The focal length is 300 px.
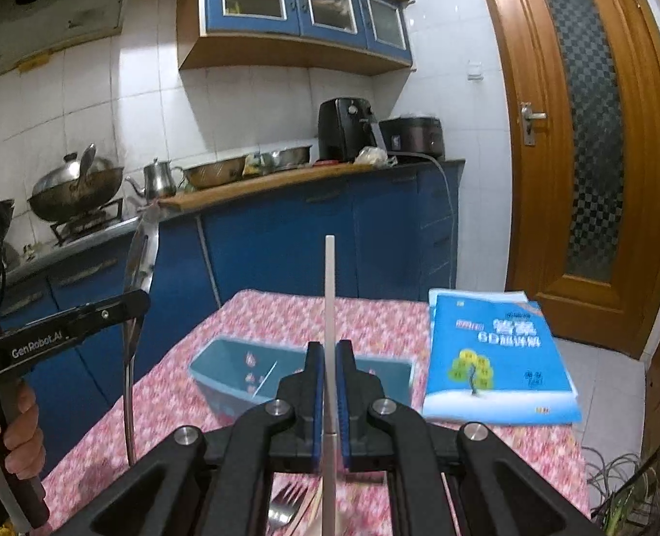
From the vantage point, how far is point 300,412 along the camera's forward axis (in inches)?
2.92

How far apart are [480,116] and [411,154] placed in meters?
0.44

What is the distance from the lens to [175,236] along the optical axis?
1.941ft

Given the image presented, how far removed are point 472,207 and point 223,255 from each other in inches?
48.37

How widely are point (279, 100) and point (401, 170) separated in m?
0.66

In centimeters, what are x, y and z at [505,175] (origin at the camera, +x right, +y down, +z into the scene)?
(82.9, -44.1, 118.1)

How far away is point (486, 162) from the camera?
4.044 feet

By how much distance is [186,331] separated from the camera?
653 mm

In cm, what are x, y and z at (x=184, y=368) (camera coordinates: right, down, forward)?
(-21.5, 14.8, 38.5)

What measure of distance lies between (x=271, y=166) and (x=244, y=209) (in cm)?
45.2

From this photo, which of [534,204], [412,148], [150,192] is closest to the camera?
[150,192]

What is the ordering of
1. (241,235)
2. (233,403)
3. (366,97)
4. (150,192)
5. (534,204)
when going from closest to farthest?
1. (233,403)
2. (241,235)
3. (150,192)
4. (534,204)
5. (366,97)

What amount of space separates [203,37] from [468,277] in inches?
64.29

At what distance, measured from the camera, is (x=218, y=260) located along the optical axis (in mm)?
676

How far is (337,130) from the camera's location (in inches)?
43.45

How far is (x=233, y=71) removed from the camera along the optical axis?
101.5 cm

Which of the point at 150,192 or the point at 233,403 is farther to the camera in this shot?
the point at 150,192

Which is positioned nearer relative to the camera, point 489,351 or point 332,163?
point 489,351

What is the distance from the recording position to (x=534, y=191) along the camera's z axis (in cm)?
100.2

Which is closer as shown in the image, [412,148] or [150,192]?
[150,192]

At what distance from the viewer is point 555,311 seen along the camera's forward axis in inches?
42.40

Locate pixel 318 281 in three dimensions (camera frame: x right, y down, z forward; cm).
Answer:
(-3.6, 4.0, 89.9)

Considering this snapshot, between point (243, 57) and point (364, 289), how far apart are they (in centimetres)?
104.0
